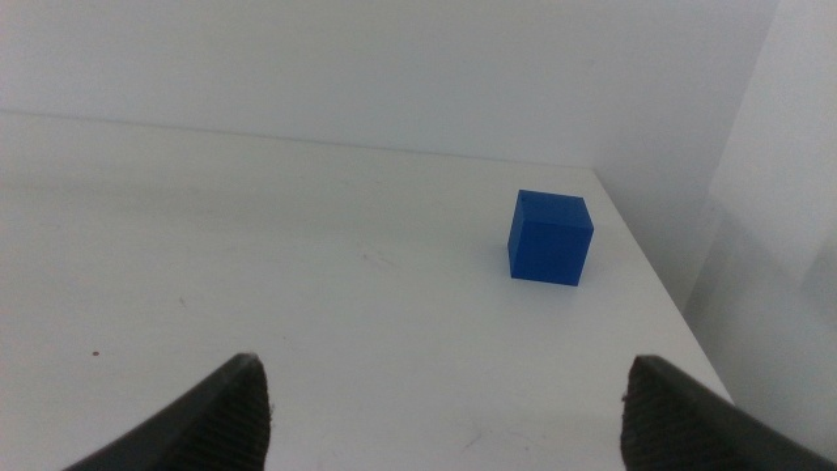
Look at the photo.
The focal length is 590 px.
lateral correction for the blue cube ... right
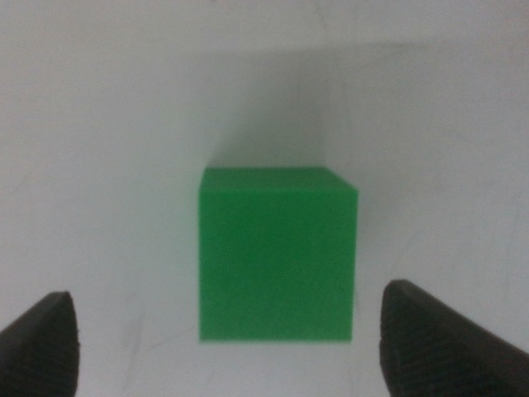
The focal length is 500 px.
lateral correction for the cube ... right
